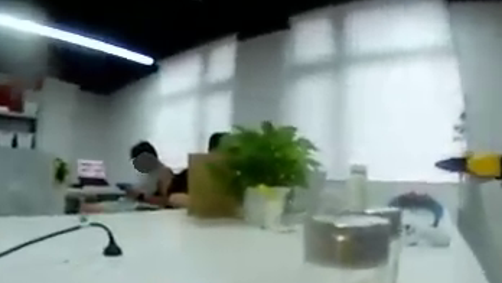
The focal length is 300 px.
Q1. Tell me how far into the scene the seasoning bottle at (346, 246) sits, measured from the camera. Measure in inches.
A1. 6.4 in.

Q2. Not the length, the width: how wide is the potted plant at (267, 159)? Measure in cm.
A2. 29.8 cm.

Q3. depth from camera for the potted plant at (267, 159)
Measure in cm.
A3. 102.9 cm.

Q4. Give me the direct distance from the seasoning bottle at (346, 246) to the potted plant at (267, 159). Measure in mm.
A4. 874 mm.

